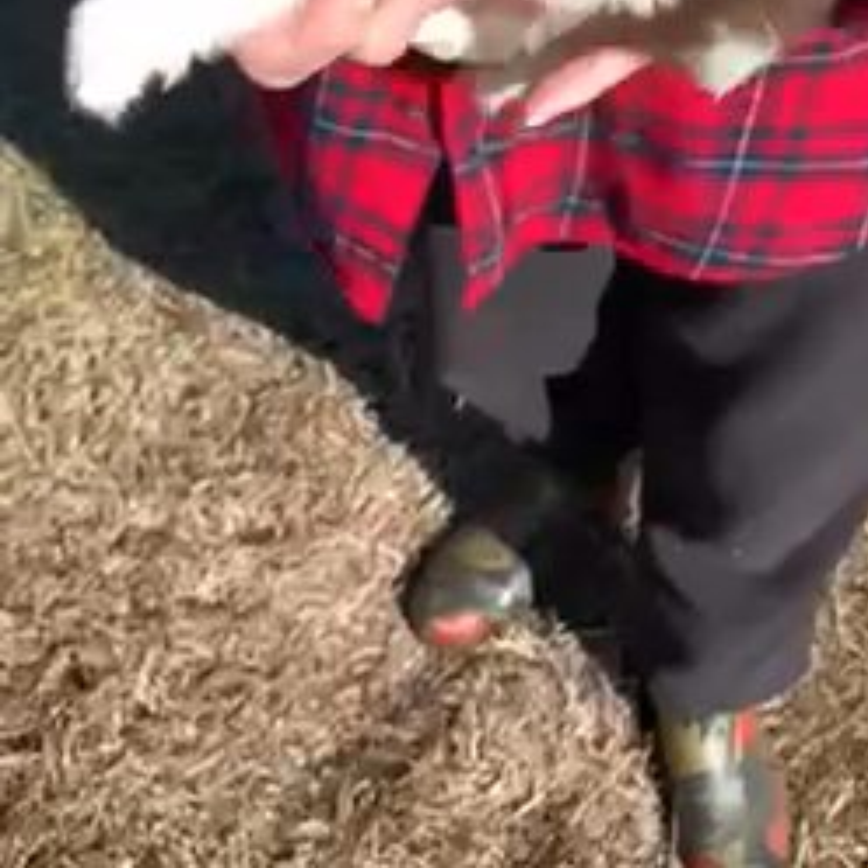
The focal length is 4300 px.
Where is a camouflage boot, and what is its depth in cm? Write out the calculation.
Position in the image: (498, 558)
Edge pixels: (414, 631), (621, 477)
Apparent span = sqrt((621 - 414)**2 + (631 - 477)**2) = 258 px
Physical span ~ 18.0 cm
Depth = focal length * physical span / apparent span = 4300 * 18.0 / 258 = 300.0 cm
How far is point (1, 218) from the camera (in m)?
3.327
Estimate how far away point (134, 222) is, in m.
3.363
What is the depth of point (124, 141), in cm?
346.2
